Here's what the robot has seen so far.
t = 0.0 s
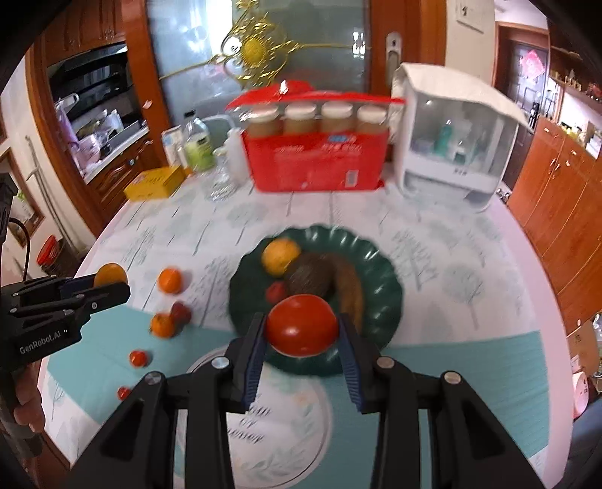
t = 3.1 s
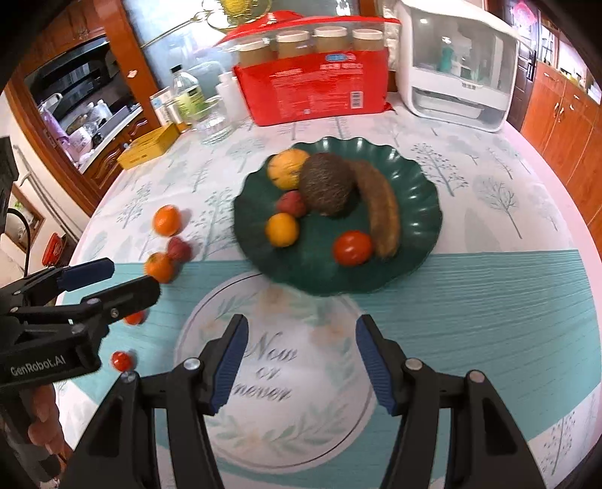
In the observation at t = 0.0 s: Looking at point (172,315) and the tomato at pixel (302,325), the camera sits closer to the tomato at pixel (302,325).
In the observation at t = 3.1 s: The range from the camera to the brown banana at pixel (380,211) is 8.4 in.
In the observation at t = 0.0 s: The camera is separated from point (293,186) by 18.7 in.
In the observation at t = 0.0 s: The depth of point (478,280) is 12.5 in.
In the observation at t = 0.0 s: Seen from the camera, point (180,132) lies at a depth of 21.9 in.
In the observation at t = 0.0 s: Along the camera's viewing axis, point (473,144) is 12.9 in out.
